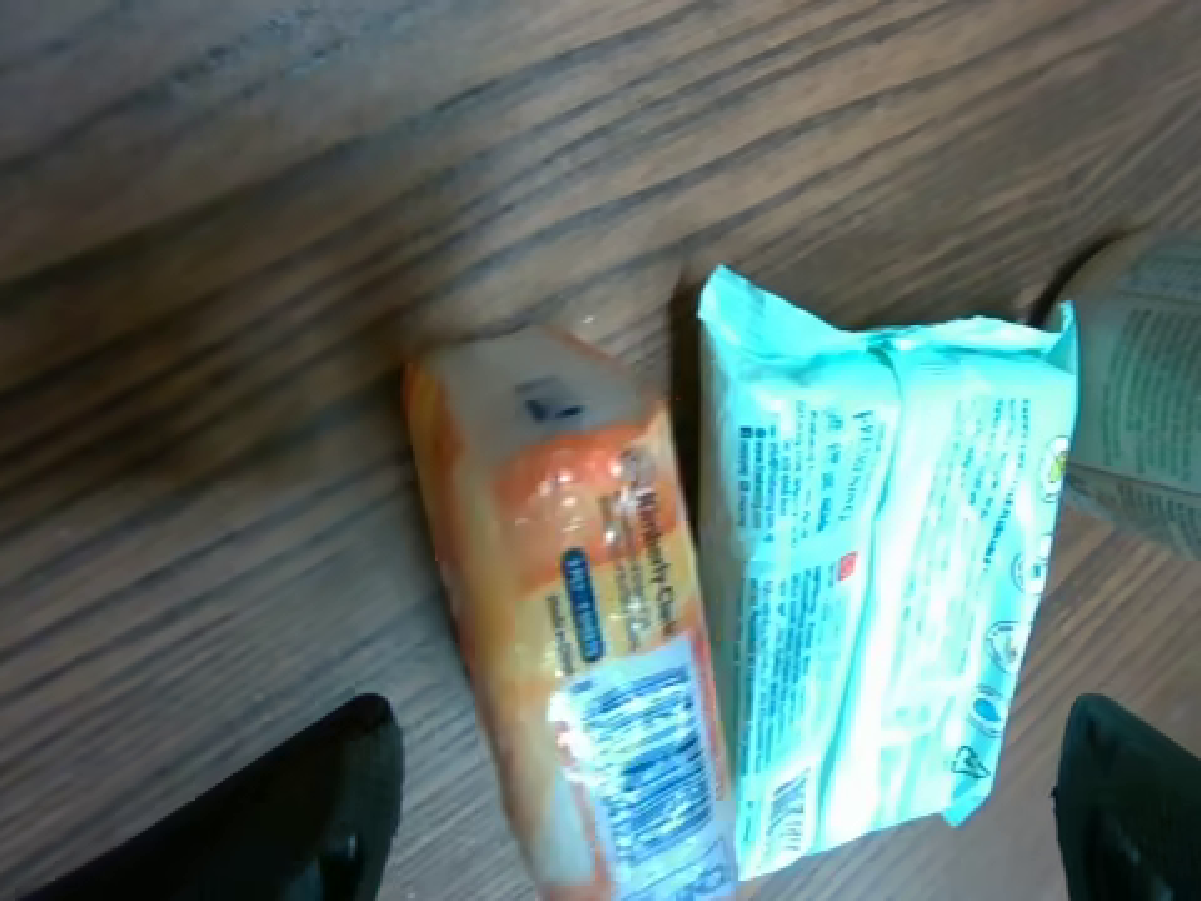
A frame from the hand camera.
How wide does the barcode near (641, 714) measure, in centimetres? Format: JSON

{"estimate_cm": 1.4}

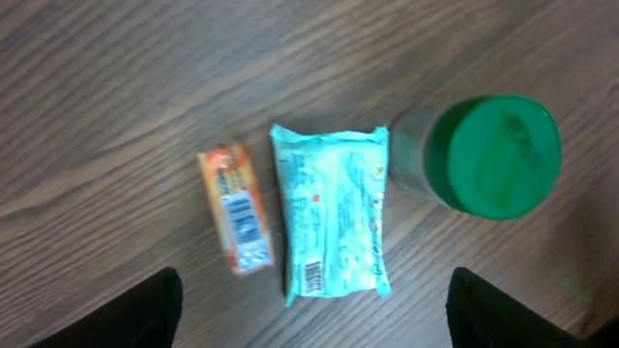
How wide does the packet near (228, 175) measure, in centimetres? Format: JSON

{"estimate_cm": 2.7}

